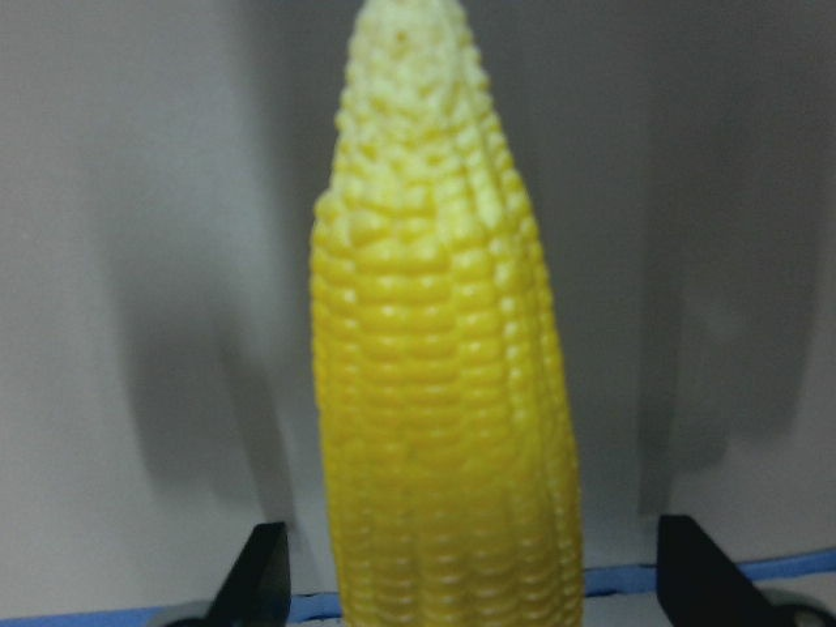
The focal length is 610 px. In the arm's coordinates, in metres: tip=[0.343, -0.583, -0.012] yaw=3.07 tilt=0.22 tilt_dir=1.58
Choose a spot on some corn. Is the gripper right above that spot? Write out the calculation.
Corn: pixel (448, 443)
Going straight down, the gripper lands at: (468, 533)
Gap right in the picture: about -0.008 m
Gap up in the picture: about 0.060 m
Picture right, in the arm's axes = (cos(yaw), sin(yaw)) = (cos(3.07), sin(3.07)) = (-0.997, 0.072)
Picture up, in the arm's axes = (-sin(yaw), cos(yaw)) = (-0.072, -0.997)
Move = gap right * picture right + gap up * picture up = -0.008 * (-0.997, 0.072) + 0.060 * (-0.072, -0.997) = (0.004, -0.060) m
New position = tip + move = (0.343, -0.583) + (0.004, -0.060) = (0.347, -0.643) m
Distance to move = sqrt(0.004^2 + (-0.060)^2) = 0.060 m
Lined up (within 0.02 m)? 0.060 >= 0.02, so no
